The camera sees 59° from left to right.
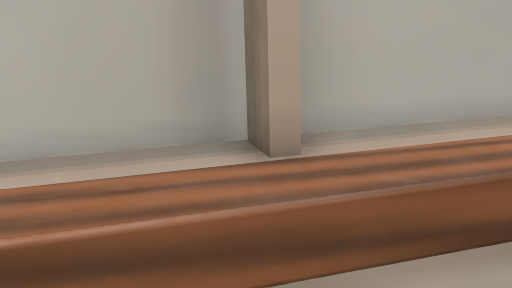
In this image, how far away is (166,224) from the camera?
0.223 metres

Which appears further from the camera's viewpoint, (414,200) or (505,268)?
(505,268)

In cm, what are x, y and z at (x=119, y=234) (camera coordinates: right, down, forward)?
(-6.6, 4.4, 21.7)

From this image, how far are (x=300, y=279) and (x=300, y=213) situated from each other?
0.040 meters

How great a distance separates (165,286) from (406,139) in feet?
0.781

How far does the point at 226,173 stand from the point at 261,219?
0.212ft

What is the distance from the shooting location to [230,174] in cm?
29.2

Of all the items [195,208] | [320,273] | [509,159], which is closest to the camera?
[195,208]

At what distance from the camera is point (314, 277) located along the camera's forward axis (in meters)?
0.255

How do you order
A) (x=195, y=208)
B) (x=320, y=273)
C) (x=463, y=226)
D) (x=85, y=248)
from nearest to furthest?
(x=85, y=248) < (x=195, y=208) < (x=320, y=273) < (x=463, y=226)

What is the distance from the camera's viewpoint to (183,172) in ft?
0.982

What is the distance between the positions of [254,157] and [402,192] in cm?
11.3

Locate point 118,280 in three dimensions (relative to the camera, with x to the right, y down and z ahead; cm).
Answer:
(-6.8, 6.7, 22.2)

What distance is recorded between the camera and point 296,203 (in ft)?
0.797

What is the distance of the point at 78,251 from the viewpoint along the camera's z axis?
21.3 cm

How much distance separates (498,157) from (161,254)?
0.238 meters

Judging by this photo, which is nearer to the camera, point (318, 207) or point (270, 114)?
point (318, 207)

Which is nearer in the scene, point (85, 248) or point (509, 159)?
point (85, 248)

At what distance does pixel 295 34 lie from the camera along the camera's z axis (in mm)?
315

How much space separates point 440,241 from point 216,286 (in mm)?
140

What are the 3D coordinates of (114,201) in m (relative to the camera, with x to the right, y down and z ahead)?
(-0.078, 0.032, 0.248)

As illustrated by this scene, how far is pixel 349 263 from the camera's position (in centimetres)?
26.0

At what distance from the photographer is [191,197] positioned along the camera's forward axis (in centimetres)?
25.1
